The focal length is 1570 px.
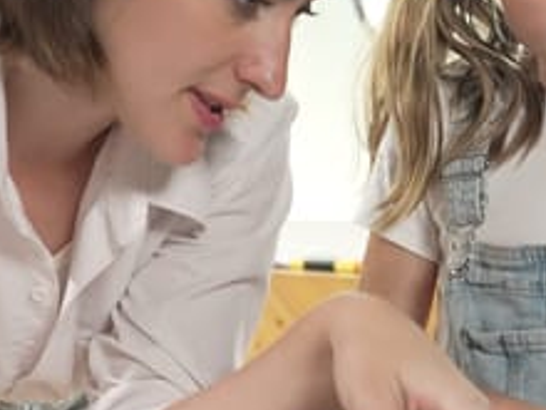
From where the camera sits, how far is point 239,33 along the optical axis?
109 centimetres

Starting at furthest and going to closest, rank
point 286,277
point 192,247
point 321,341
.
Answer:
point 286,277, point 192,247, point 321,341

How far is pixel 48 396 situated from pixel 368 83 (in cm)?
41

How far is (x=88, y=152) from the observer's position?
1.33 m

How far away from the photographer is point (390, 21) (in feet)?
4.70

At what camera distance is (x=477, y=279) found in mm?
1341

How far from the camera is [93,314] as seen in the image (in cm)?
127

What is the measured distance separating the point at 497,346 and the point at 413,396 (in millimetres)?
415

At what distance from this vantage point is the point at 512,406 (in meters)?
1.02

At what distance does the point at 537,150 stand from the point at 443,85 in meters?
0.11

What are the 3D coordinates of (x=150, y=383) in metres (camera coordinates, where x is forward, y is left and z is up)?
(1.18, 0.09, -0.13)

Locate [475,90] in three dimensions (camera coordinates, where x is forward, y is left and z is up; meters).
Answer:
(1.40, -0.18, 0.10)

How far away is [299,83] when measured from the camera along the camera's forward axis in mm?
2630

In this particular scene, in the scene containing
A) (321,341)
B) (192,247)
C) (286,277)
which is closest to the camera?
(321,341)

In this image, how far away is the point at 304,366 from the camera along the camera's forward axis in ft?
3.47

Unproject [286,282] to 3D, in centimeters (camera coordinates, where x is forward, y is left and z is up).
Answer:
(249, -2, -12)

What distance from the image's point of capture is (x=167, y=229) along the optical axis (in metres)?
1.25

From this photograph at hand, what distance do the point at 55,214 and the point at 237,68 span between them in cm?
26

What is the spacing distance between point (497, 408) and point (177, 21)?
0.35 m

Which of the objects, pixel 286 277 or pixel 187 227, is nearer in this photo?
pixel 187 227

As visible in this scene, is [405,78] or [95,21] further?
[405,78]

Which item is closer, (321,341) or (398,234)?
(321,341)

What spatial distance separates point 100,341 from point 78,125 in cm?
18
